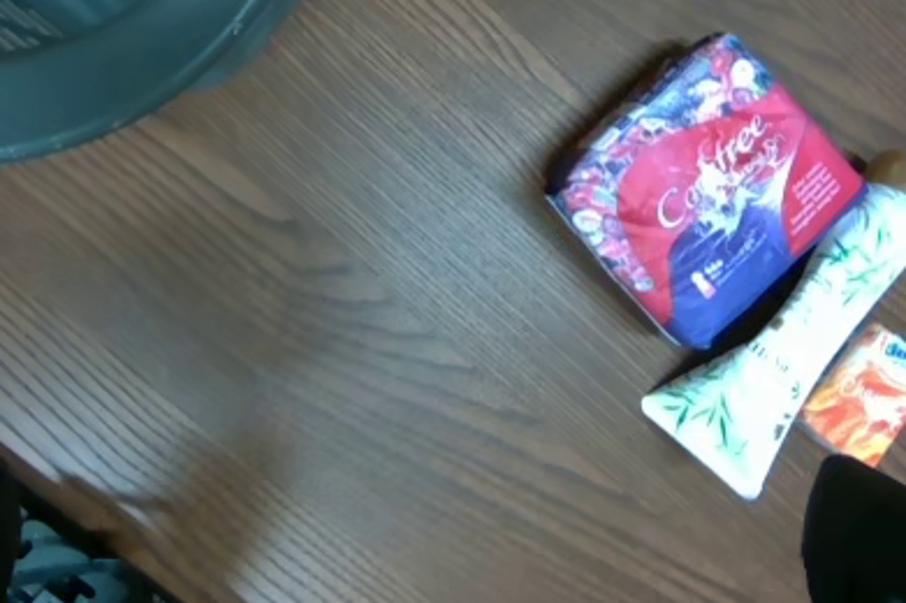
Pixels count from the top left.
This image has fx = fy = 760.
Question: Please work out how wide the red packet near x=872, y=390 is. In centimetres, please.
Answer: About 5.2 centimetres.

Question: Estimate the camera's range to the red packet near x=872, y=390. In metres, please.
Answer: About 0.426 metres.

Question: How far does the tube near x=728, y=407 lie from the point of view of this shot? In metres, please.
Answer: About 0.404 metres.

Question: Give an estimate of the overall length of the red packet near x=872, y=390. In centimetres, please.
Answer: About 7.5 centimetres.

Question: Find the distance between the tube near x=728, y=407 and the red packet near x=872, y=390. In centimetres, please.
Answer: About 9.5 centimetres.

